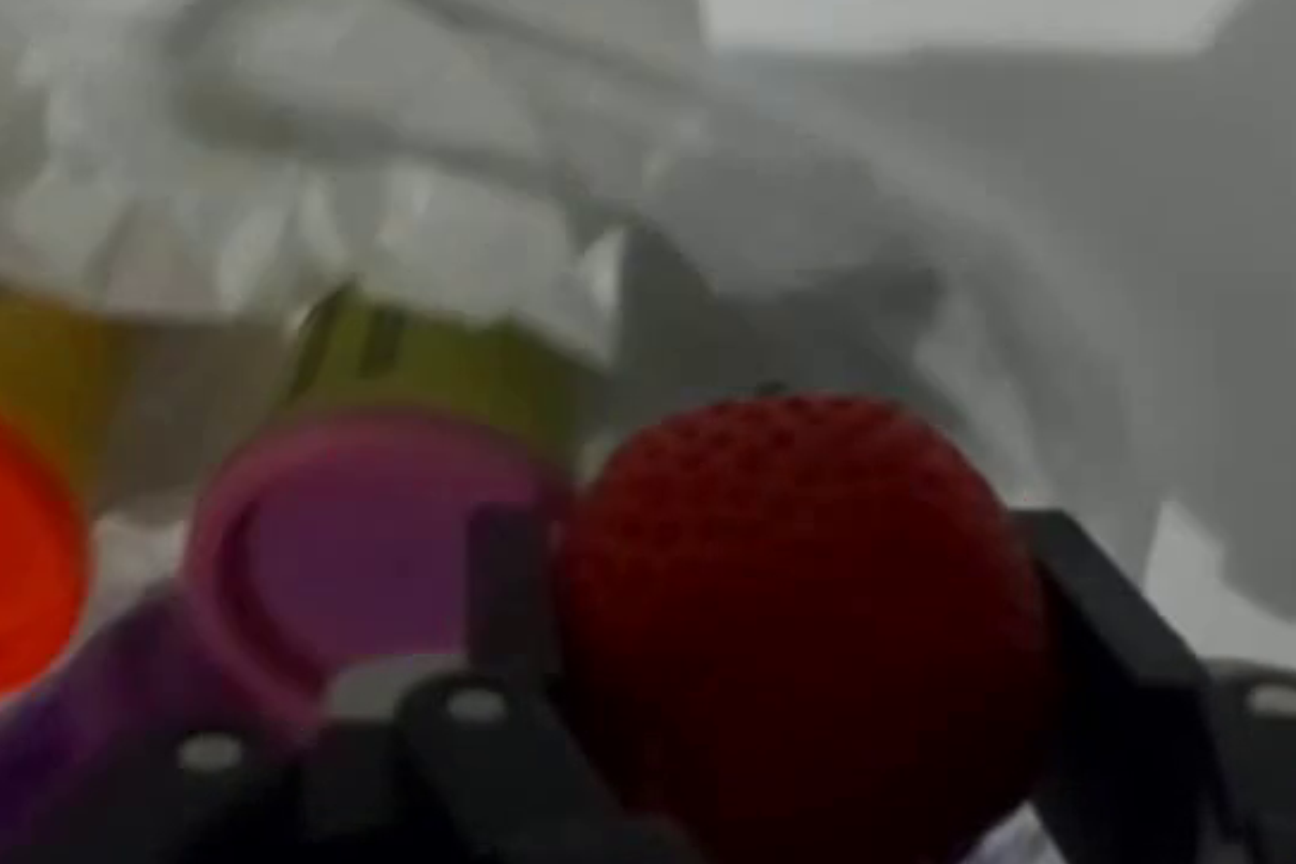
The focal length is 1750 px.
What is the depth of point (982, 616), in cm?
14.4
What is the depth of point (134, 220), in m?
0.19
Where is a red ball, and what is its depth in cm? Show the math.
Pixel: (795, 574)
Edges: (617, 451), (990, 824)
Size in pixels = sqrt((990 - 617)^2 + (824 - 451)^2) = 528 px
Actual size ≈ 4.4 cm
Distance = focal length * actual size / size in pixels = 1750 * 4.4 / 528 = 14.6 cm
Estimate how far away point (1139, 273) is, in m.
0.23
